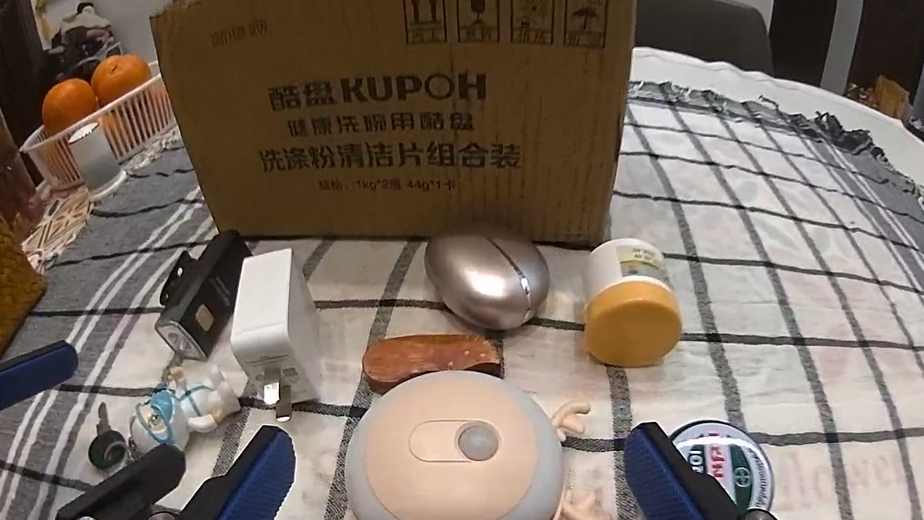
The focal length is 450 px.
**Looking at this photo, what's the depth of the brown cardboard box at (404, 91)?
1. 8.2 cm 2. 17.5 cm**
2

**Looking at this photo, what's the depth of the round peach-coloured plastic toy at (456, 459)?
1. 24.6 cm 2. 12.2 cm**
2

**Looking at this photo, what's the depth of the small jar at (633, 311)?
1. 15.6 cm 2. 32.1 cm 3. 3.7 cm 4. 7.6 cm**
1

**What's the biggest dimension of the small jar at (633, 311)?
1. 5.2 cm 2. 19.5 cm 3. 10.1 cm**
1

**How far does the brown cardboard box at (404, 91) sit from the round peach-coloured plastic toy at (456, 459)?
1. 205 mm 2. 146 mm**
2

